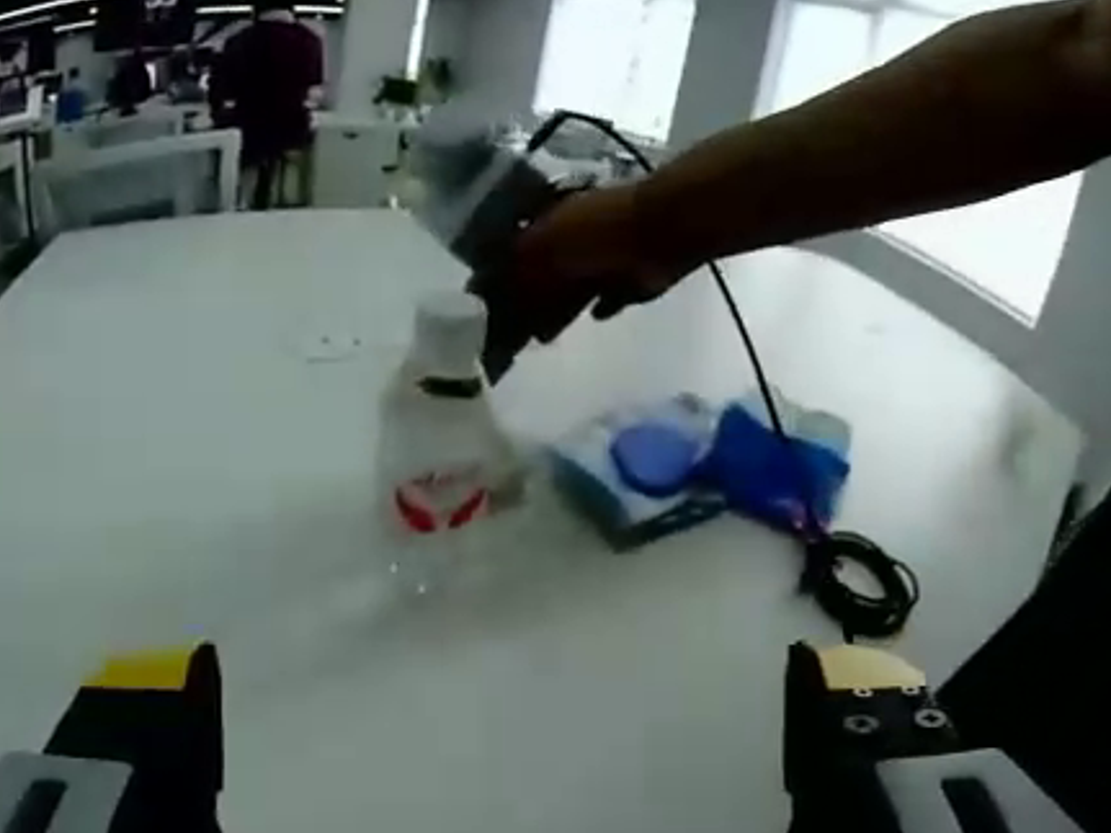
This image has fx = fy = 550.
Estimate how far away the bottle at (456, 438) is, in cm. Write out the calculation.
True size: about 6.1 cm
Edge pixels: (380, 452), (502, 431)
Size in the image = sqrt((502 - 380)^2 + (452 - 431)^2) = 124 px
Depth = focal length * true size / size in the image = 550 * 6.1 / 124 = 27.1 cm
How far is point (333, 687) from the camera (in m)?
0.240
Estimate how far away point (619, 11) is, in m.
3.194
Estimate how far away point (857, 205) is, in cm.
20.8
